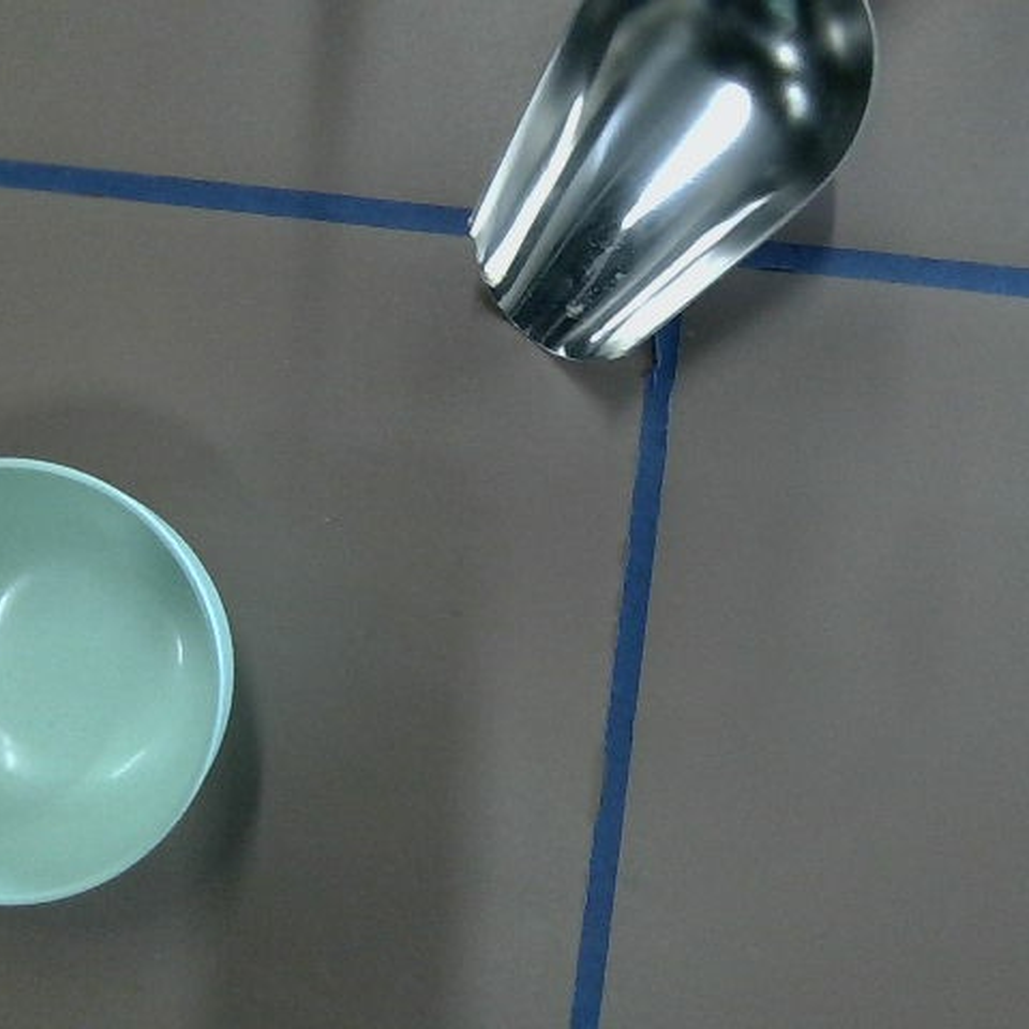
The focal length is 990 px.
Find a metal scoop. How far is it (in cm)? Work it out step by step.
Location: (684, 123)
Opposite edges: (536, 90), (789, 216)
Size in the image = sqrt((789 - 536)**2 + (216 - 90)**2) = 283 px
Actual size ~ 9.4 cm
Distance from the camera = focal length * actual size / size in the image = 990 * 9.4 / 283 = 32.9 cm
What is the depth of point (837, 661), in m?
0.352
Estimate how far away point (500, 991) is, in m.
0.356
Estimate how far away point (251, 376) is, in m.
0.359
